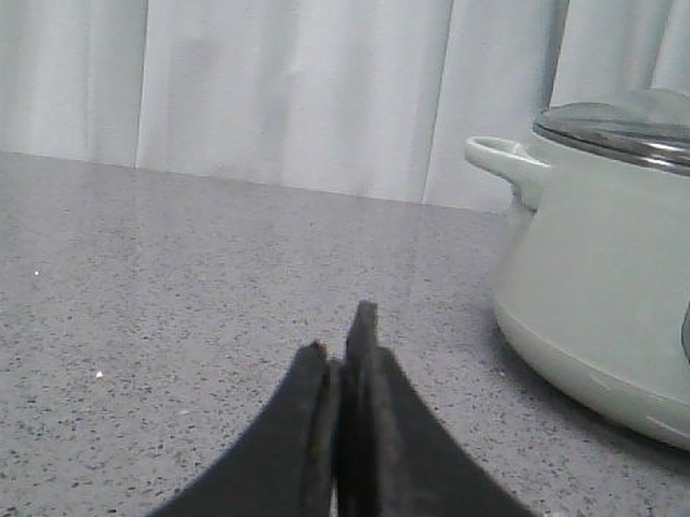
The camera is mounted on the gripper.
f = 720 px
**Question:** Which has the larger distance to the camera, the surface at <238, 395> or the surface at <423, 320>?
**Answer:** The surface at <423, 320> is further.

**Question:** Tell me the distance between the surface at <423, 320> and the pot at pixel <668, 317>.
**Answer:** Approximately 179mm.

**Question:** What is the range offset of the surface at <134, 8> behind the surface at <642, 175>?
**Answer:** Roughly 417mm.

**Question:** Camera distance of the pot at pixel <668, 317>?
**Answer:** Somewhere near 307mm.

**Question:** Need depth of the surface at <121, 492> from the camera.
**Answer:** Around 269mm.

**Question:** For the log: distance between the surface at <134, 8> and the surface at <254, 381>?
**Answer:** About 511mm, straight-line.

